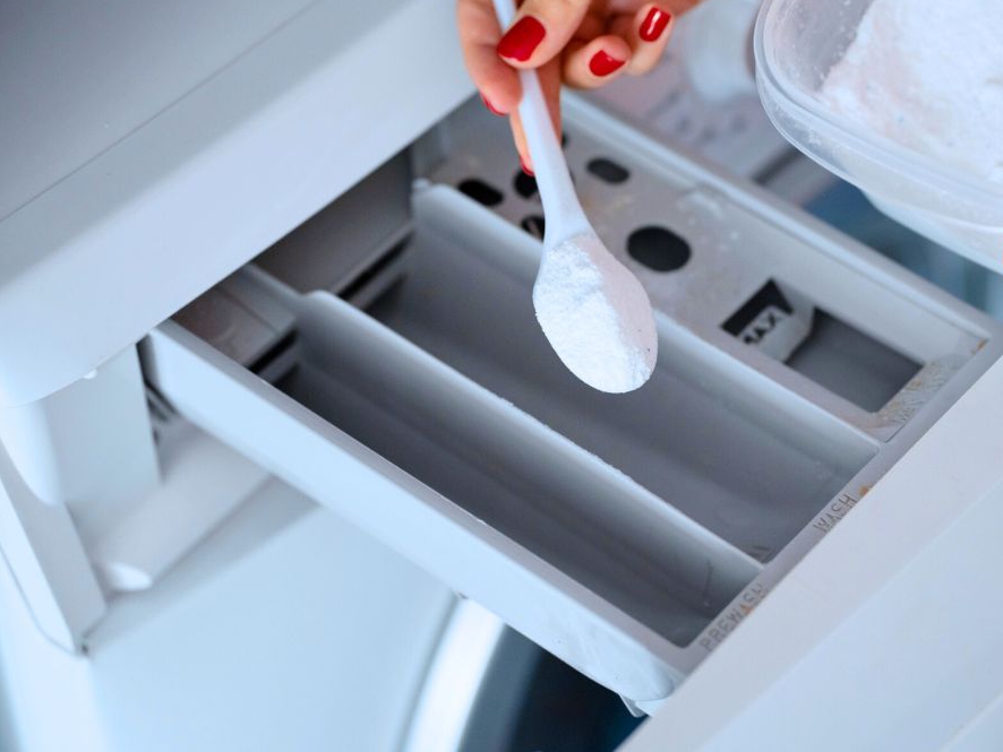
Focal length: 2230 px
**Say the depth of the spoon handle.
[A] 42.2 cm [B] 73.3 cm**
B

**Range to the white plastic spoon?
[A] 69.2 cm [B] 45.0 cm**
A

**From the camera, how far is the open drawer at (550, 454)?
[A] 134.9 cm [B] 35.3 cm [C] 263.5 cm [D] 69.0 cm**
D

**Need depth of pixel (152, 483) from the camera.
[A] 342.2 cm [B] 159.2 cm [C] 34.5 cm [D] 74.1 cm**
D

